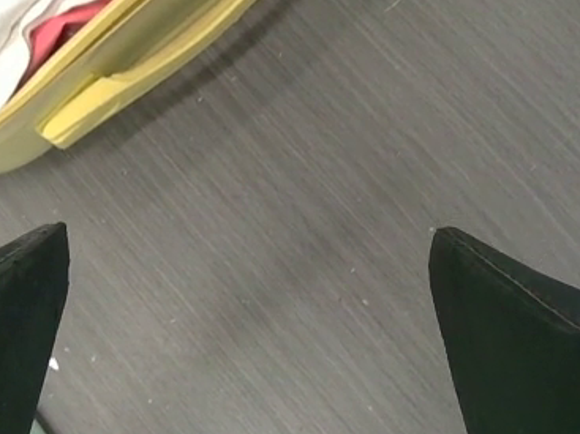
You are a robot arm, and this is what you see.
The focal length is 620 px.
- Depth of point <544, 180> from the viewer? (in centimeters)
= 41.7
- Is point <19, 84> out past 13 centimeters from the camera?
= Yes
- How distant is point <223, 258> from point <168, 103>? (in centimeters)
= 11.2
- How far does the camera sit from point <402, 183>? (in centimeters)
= 41.4
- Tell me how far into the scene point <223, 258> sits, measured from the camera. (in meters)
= 0.407
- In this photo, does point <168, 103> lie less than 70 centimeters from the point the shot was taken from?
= Yes
